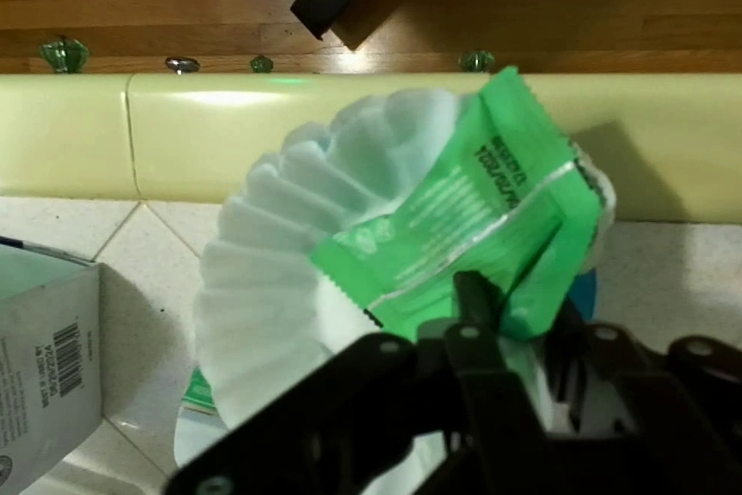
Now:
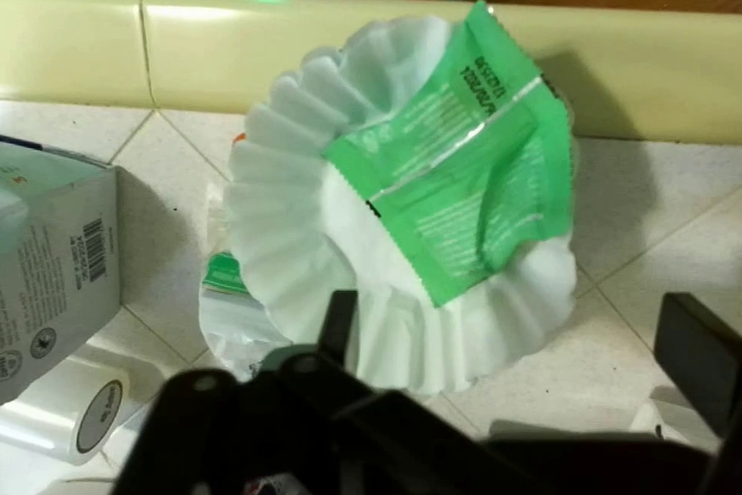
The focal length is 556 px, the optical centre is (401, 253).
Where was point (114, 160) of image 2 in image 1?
[98, 256]
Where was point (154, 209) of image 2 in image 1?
[139, 310]
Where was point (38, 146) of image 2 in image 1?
[19, 244]
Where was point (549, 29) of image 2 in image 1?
[581, 100]
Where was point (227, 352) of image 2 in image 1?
hidden
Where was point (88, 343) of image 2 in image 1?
[65, 462]
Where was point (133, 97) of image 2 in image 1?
[118, 189]
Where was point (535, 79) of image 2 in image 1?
[566, 164]
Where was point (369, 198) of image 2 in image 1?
[367, 305]
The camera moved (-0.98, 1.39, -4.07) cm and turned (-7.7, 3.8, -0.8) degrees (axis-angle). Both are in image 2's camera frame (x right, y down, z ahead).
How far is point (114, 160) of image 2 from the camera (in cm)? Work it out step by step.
Same point in image 1: (98, 256)
Lens distortion: small
Without the rotation = (98, 256) rotated by (7.7, -3.8, 0.8) degrees = (46, 175)
Shift in x = 46 - 114 = -68 px
Pixels from centre = 46 - 401 = -355 px
Depth = (focal length * move right - pixels from centre * move ahead) / shift = (556 * (-0.98) - (-355) * (-4.07)) / (-68) = (-544.88 - 1444.85) / (-68) = -1989.73 / (-68) = 29.3 cm
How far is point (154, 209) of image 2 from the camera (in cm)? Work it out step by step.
Same point in image 1: (139, 310)
Lens distortion: small
Without the rotation = (139, 310) rotated by (7.7, -3.8, 0.8) degrees = (93, 232)
Shift in x = 93 - 154 = -61 px
Pixels from centre = 93 - 401 = -308 px
Depth = (focal length * move right - pixels from centre * move ahead) / shift = (556 * (-0.98) - (-308) * (-4.07)) / (-61) = (-544.88 - 1253.56) / (-61) = -1798.44 / (-61) = 29.5 cm
